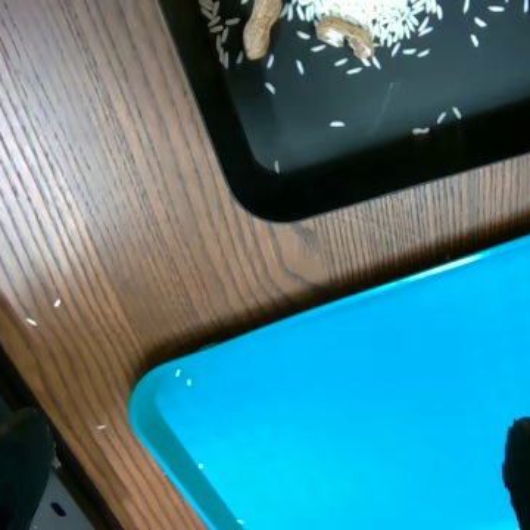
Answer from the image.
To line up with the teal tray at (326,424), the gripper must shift right.
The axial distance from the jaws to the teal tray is 17.8 cm.
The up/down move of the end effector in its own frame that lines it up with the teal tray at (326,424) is 17.2 cm down.
